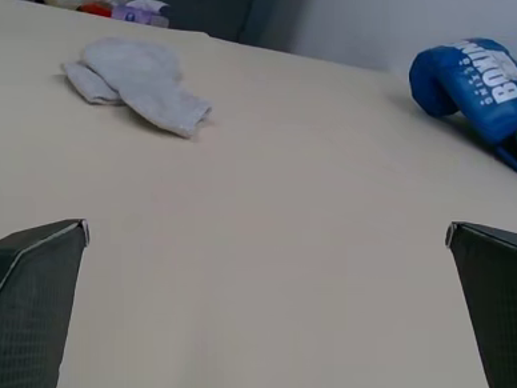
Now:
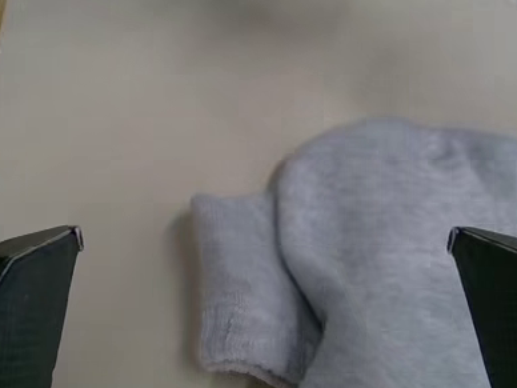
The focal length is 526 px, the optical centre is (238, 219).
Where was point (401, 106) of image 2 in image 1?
[185, 227]
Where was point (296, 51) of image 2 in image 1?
[104, 196]
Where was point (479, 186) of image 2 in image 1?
[241, 275]
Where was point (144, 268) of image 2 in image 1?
out of view
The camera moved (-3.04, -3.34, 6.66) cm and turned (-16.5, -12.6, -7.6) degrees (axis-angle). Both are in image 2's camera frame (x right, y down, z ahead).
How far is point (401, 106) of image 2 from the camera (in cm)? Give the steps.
In image 1: (185, 227)
Lens distortion: small
Corrected for the turn = (185, 227) rotated by (16.5, 12.6, 7.6) degrees = (312, 72)
Disparity in x = 312 − 401 = -89 px
Pixels from centre = 312 − 238 = 74 px
Depth = (focal length × move right − pixels from centre × move ahead) ÷ disparity = (526 × (-3.04) − 74 × 6.66) ÷ (-89) = (-1599.04 − 492.84) ÷ (-89) = -2091.88 ÷ (-89) = 23.5 cm
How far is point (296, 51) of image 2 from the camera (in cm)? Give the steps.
In image 1: (104, 196)
Lens distortion: small
Corrected for the turn = (104, 196) rotated by (16.5, 12.6, 7.6) degrees = (233, 30)
Disparity in x = 233 − 296 = -63 px
Pixels from centre = 233 − 238 = -5 px
Depth = (focal length × move right − pixels from centre × move ahead) ÷ disparity = (526 × (-3.04) − (-5) × 6.66) ÷ (-63) = (-1599.04 − (-33.3)) ÷ (-63) = -1565.74 ÷ (-63) = 24.9 cm
